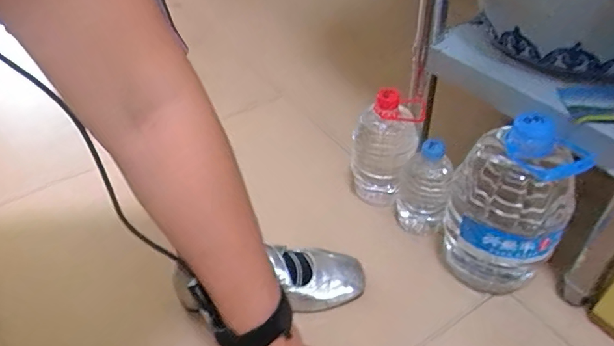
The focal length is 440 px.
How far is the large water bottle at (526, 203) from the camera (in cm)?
60.1
